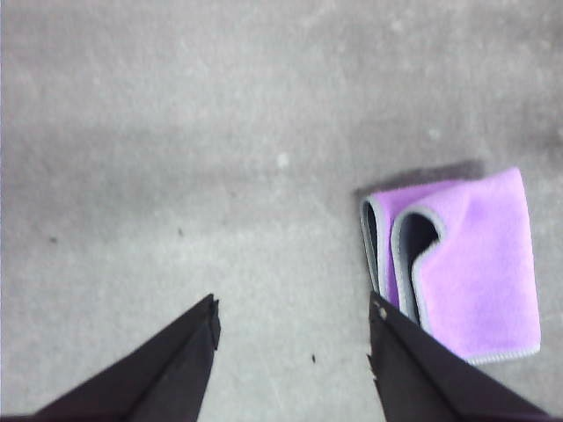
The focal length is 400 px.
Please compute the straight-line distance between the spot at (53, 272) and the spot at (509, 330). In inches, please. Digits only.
12.4
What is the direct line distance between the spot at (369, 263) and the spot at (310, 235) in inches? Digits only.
1.9
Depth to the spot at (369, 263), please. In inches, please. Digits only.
11.5
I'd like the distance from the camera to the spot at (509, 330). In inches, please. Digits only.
11.8
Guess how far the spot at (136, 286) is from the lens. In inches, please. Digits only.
10.0
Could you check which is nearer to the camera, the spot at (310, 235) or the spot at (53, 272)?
spot at (53, 272)
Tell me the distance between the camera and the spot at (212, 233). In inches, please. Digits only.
10.7
